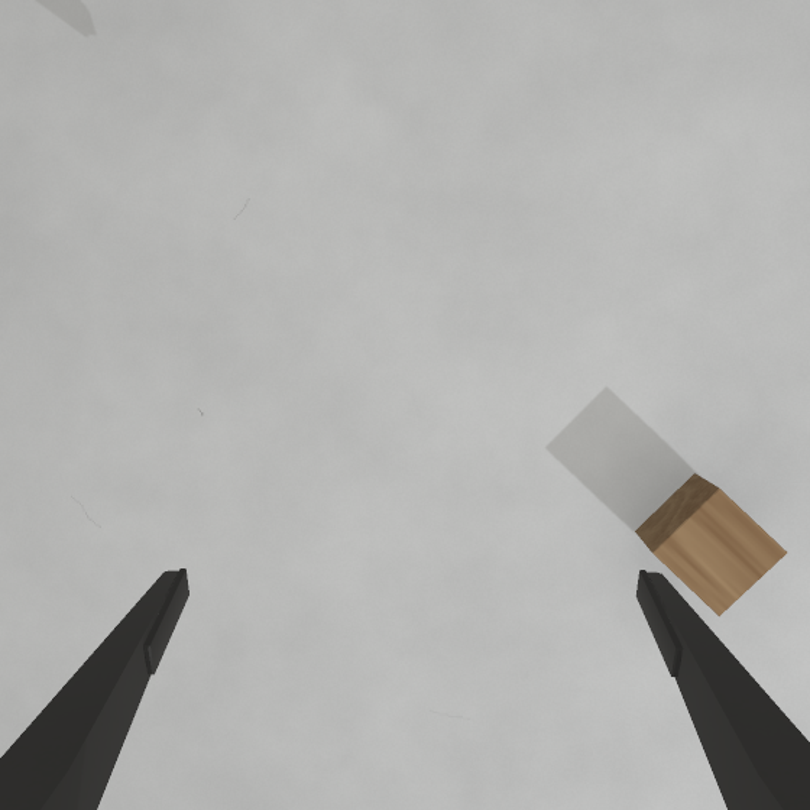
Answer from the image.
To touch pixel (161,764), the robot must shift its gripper 10.0 centimeters to the left, 16.1 centimeters down and 10.3 centimeters forward.
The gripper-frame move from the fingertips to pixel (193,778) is 8.7 centimeters to the left, 16.5 centimeters down and 10.0 centimeters forward.
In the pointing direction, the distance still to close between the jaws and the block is 8.9 centimeters.
